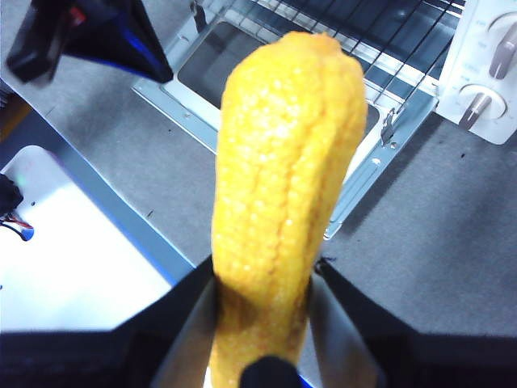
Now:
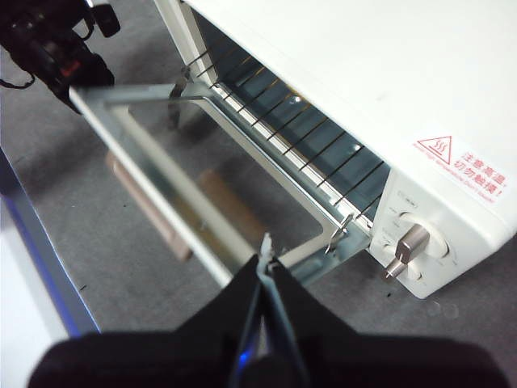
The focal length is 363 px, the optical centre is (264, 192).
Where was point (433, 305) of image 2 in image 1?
[511, 156]
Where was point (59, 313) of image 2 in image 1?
[132, 241]
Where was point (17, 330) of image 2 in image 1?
[95, 265]
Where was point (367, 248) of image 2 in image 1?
[436, 108]
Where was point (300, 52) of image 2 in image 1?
out of view
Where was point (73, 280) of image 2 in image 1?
[138, 209]
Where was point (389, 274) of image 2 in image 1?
[475, 112]
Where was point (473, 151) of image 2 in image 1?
out of view
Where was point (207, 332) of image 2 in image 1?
on the gripper
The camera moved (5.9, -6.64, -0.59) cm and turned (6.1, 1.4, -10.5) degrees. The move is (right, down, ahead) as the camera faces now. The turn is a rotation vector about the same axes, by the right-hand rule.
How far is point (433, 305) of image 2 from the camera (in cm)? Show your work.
Same point in image 1: (511, 156)
Lens distortion: small
Corrected for the turn = (511, 156) rotated by (-6.1, -1.4, 10.5) degrees = (498, 239)
Parallax in y = 239 - 305 = -66 px
Pixels from centre = 239 - 192 = 47 px
Depth = (focal length × move down - pixels from centre × move ahead) / parallax = (363 × (-6.64) - 47 × (-0.59)) / (-66) = (-2410.32 - (-27.73)) / (-66) = -2382.59 / (-66) = 36.1 cm
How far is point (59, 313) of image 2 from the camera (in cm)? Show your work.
Same point in image 1: (132, 241)
Lens distortion: small
Corrected for the turn = (132, 241) rotated by (-6.1, -1.4, 10.5) degrees = (109, 255)
Parallax in y = 255 - 313 = -58 px
Pixels from centre = 255 - 192 = 63 px
Depth = (focal length × move down - pixels from centre × move ahead) / parallax = (363 × (-6.64) - 63 × (-0.59)) / (-58) = (-2410.32 - (-37.17)) / (-58) = -2373.15 / (-58) = 40.9 cm
